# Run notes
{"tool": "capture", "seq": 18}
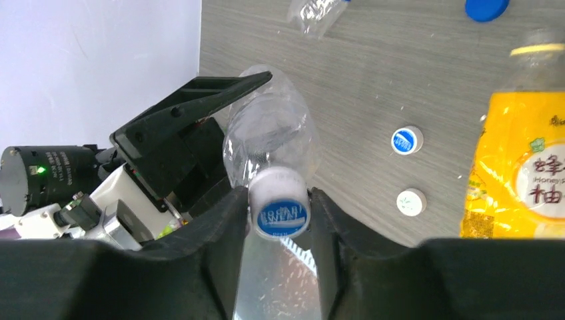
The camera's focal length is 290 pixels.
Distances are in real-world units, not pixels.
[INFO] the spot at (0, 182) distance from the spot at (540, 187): 40.4 centimeters
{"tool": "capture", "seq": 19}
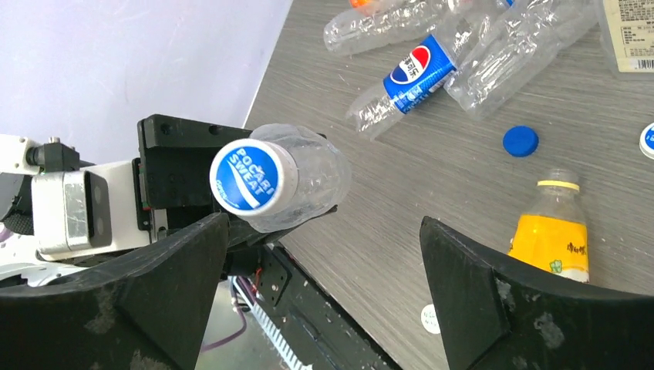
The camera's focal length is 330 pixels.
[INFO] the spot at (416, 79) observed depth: 37.9 centimeters
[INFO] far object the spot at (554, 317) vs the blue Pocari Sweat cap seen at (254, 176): the blue Pocari Sweat cap seen at (254, 176)
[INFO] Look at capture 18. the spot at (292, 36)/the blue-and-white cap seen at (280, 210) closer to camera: the blue-and-white cap seen at (280, 210)
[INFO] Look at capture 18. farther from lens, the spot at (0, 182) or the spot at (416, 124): the spot at (416, 124)
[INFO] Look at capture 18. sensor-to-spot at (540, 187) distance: 20.6 centimeters
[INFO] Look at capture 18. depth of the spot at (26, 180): 20.6 centimeters
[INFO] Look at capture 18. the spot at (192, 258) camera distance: 6.1 centimeters
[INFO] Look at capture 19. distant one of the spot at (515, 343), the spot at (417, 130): the spot at (417, 130)
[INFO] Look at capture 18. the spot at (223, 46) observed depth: 58.0 centimeters
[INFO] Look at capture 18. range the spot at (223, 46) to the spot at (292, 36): 20.6 centimeters
